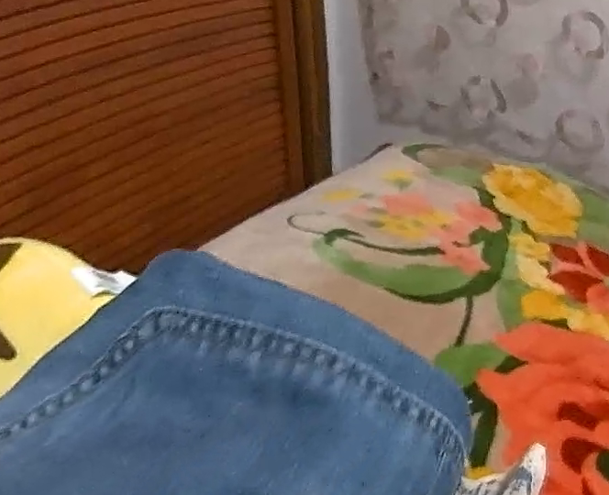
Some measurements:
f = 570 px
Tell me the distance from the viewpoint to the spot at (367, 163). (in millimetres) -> Close to 1140 mm.
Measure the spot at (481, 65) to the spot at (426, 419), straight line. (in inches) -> The distance is about 71.6 in.
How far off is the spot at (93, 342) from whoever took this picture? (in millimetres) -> Maybe 196 mm.
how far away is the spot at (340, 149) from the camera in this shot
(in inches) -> Roughly 88.9 in.
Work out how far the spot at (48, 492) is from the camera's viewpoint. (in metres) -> 0.146 m from the camera.
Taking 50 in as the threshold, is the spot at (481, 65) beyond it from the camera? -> yes
